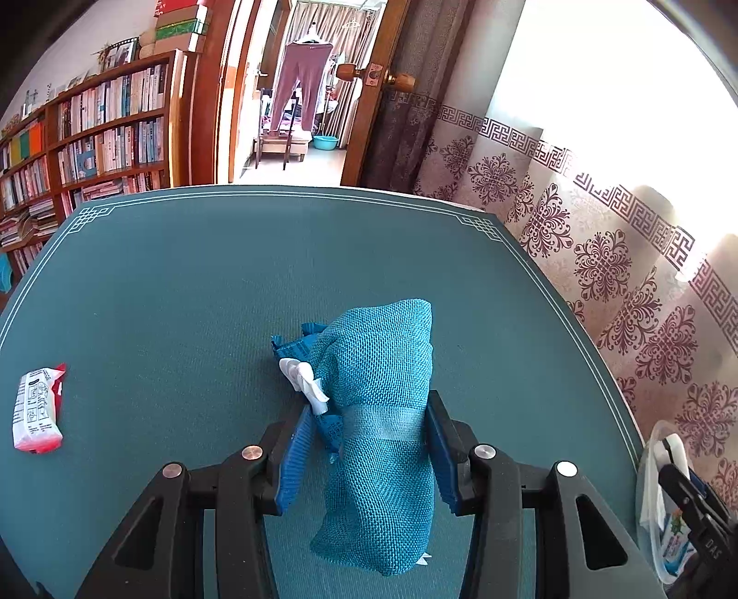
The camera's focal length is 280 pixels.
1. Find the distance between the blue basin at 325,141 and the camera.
3.232 meters
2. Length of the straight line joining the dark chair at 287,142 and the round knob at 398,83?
2.658 meters
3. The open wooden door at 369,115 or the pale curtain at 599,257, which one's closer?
the pale curtain
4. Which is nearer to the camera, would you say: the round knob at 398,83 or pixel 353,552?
pixel 353,552
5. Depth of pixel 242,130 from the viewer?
1.984 meters
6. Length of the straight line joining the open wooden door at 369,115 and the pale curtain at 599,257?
0.542 meters
